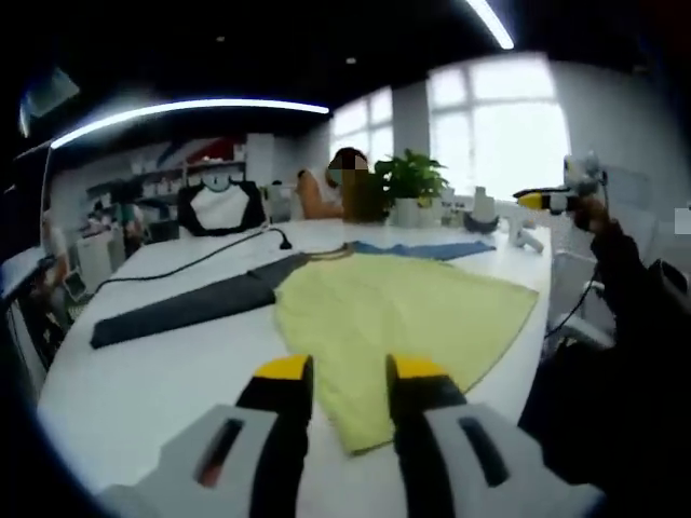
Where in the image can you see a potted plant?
(408, 178)

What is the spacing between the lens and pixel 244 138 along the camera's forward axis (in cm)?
432.8

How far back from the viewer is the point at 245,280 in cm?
37.0

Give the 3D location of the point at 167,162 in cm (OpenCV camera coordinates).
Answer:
(-396.6, -201.1, 333.0)

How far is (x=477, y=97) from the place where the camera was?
1812 mm

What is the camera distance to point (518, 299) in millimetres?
274

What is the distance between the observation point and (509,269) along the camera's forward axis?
1.371ft

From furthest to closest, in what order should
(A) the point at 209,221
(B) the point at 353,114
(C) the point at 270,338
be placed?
(B) the point at 353,114
(A) the point at 209,221
(C) the point at 270,338

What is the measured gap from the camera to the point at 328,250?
1.919 feet

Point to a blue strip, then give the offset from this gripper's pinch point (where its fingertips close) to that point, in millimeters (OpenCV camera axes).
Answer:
[423,250], offset (189, -63, 440)

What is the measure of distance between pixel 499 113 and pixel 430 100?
0.97 m

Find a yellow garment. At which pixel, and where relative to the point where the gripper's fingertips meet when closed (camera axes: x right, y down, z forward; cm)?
(405, 308), offset (7.2, 1.8, 15.8)

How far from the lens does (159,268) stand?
0.43 metres

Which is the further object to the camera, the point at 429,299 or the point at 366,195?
the point at 366,195

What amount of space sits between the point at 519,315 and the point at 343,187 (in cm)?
99.2

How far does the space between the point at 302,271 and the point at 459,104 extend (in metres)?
2.81

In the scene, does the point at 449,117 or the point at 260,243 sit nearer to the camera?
the point at 260,243

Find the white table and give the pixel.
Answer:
[162, 378]

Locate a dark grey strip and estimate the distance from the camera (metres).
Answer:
[178,308], 0.254 metres

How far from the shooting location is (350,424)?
121 millimetres

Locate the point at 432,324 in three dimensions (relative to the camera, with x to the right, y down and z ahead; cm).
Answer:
(9.3, 7.9, 24.1)

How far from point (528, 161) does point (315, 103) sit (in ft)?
12.65

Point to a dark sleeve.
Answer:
(637, 324)
